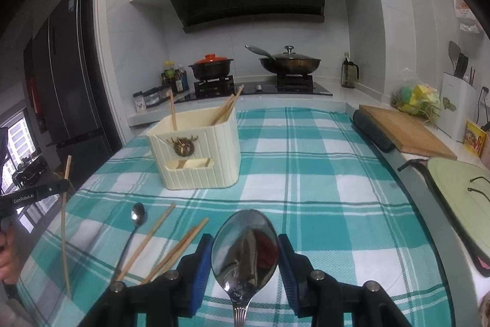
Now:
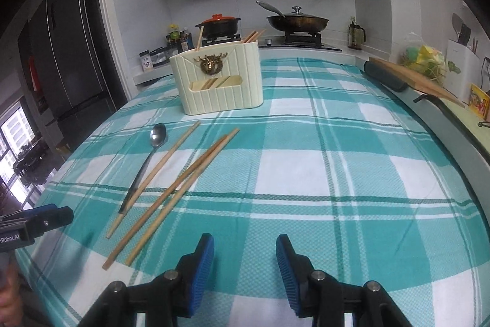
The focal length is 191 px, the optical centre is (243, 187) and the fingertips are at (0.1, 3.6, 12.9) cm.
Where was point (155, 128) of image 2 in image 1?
[135, 207]
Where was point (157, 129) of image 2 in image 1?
[137, 209]
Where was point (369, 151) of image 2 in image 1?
[332, 248]
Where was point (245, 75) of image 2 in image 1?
[217, 158]
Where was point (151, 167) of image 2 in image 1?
[132, 251]
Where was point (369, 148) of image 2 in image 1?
[332, 244]
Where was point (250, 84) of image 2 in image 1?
[222, 166]
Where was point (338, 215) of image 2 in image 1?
[278, 322]
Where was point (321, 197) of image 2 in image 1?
[267, 304]
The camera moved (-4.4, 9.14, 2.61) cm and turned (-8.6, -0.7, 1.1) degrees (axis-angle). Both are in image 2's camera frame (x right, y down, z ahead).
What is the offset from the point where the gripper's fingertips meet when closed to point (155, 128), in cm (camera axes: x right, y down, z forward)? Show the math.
Match in image 1: (135, 207)
Lens distortion: too large to triangulate
Estimated depth ≈ 28.2 cm
Right of the camera ≈ -14.6 cm
Down from the camera ≈ -9.8 cm
Offset = (right, down, depth) − fingertips = (-14.6, -9.8, 28.2) − (0.1, 3.6, 12.9) = (-14.7, -13.4, 15.3) cm
Between the fingers? no
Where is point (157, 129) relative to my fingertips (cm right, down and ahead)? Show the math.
Match in image 1: (137, 209)
Lens distortion: too large to triangulate
Estimated depth ≈ 28.0 cm
Right of the camera ≈ -14.0 cm
Down from the camera ≈ -9.6 cm
Offset = (right, down, depth) − fingertips = (-14.0, -9.6, 28.0) − (0.1, 3.6, 12.9) = (-14.1, -13.2, 15.1) cm
Between the fingers? no
